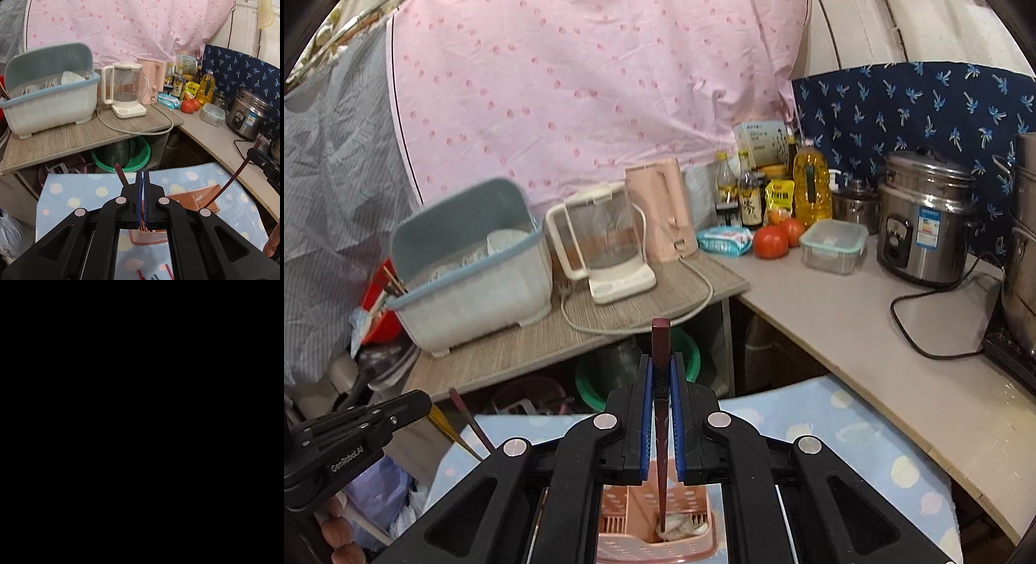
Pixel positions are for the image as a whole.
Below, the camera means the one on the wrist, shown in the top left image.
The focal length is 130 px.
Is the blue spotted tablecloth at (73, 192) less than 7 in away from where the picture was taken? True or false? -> false
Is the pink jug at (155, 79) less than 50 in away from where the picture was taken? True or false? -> true
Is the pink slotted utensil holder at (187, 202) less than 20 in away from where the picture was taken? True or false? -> true
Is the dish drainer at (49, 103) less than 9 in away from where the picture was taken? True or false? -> false
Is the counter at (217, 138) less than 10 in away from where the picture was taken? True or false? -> false
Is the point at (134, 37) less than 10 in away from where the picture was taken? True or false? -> false
